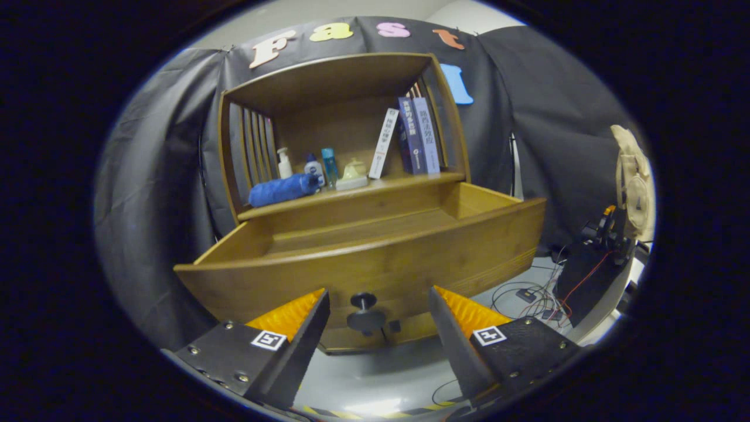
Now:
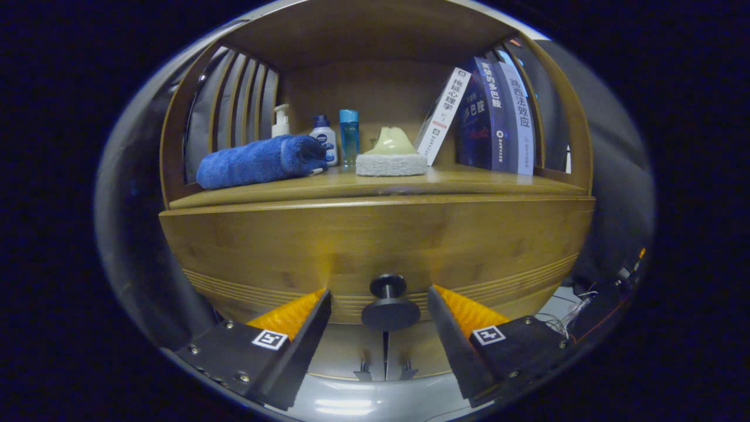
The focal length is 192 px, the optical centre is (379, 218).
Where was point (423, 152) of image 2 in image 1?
[373, 173]
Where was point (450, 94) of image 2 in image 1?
[385, 130]
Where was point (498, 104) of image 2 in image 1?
[413, 132]
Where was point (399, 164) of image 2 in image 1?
[354, 184]
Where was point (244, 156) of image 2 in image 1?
[280, 187]
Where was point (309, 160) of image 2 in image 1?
[313, 186]
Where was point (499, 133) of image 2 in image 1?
[415, 151]
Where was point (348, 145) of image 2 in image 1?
[330, 172]
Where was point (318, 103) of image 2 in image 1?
[304, 141]
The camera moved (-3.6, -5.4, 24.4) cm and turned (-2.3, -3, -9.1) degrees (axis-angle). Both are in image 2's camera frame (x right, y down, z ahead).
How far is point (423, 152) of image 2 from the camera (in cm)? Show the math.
In image 1: (373, 173)
Lens distortion: too large to triangulate
Depth ≈ 30.2 cm
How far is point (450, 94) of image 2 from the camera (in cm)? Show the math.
In image 1: (385, 130)
Lens distortion: too large to triangulate
Depth ≈ 25.3 cm
